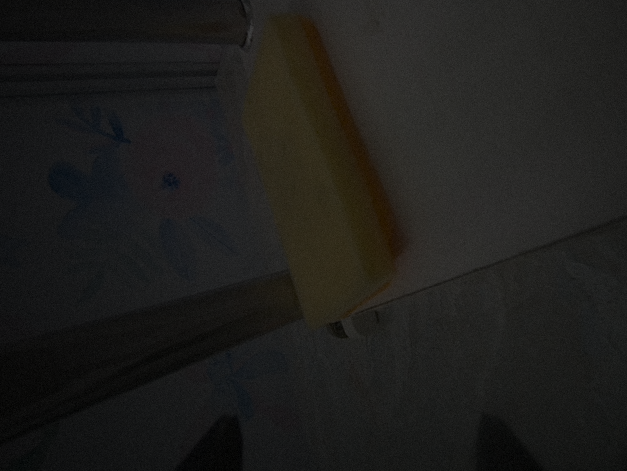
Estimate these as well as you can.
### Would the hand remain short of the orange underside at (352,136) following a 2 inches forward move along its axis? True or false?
true

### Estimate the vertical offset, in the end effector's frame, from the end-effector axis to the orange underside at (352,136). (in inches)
up by 1.5 inches

